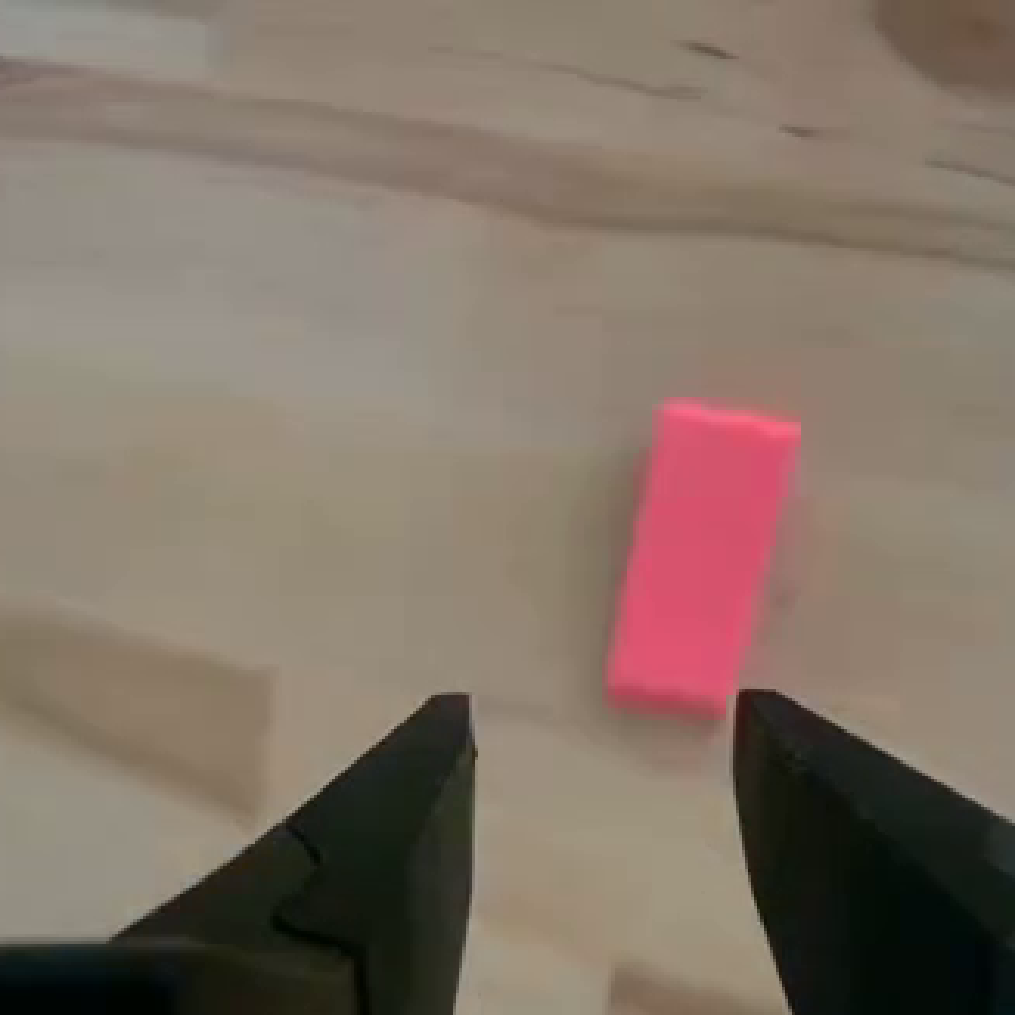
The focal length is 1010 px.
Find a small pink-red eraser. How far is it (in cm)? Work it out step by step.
Location: (706, 600)
Edges: (670, 712), (732, 411)
Span in pixels = √((732 − 670)² + (712 − 411)²) = 307 px
True span ≈ 4.8 cm
Distance from the camera = focal length × true span ÷ span in pixels = 1010 × 4.8 ÷ 307 = 15.8 cm
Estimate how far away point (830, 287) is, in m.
0.139
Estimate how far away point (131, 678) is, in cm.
18.6
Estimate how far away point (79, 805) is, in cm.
19.7
